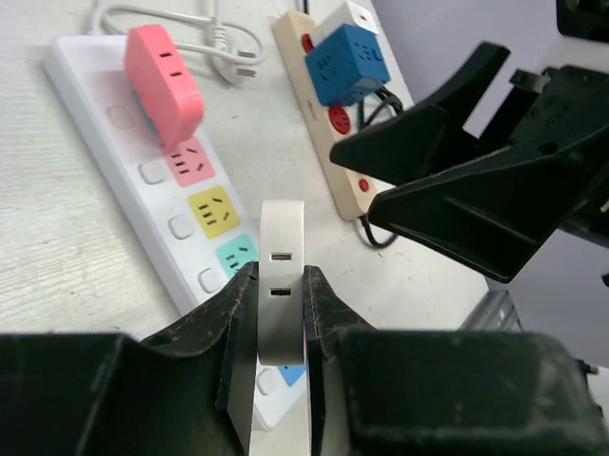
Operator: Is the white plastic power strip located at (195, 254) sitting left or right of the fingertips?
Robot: left
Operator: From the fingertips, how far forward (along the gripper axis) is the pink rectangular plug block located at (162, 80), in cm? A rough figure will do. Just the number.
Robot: 12
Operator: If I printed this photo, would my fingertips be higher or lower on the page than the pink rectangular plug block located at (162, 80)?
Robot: lower
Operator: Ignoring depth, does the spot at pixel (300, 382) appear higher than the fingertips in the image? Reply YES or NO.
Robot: NO
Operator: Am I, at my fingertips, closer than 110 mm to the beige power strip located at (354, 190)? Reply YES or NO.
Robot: NO
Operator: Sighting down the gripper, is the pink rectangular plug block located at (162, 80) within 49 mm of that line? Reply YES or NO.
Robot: NO
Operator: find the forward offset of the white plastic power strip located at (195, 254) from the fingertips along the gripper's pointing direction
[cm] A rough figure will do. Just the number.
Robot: 7
